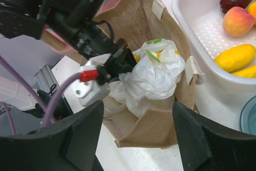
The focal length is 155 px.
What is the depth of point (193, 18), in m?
0.520
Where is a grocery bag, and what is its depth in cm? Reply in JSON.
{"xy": [154, 74], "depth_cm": 28.2}
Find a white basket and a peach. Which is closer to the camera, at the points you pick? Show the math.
White basket: at (204, 39), depth ≈ 51.1 cm
Peach: at (238, 22), depth ≈ 42.0 cm
Comparison: 42.0 < 51.1
Closer to the camera: peach
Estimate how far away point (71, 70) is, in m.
0.704
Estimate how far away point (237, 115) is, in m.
0.407
